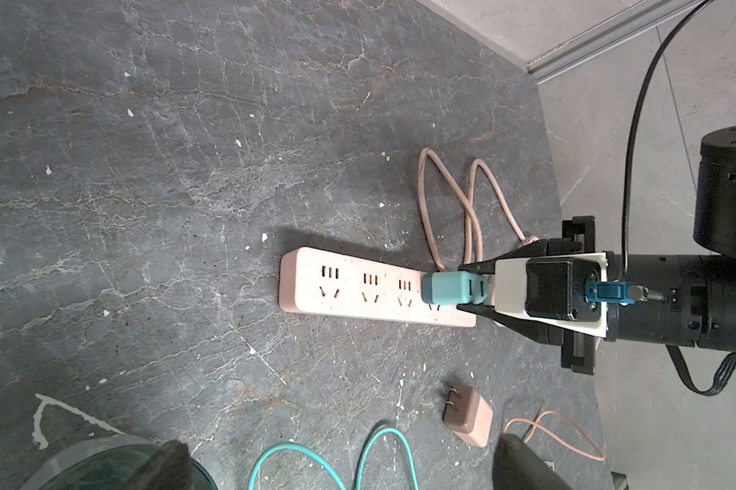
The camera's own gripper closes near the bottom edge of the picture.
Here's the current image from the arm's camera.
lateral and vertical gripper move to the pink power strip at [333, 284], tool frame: 6 mm left, 62 mm down
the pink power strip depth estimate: 284 mm
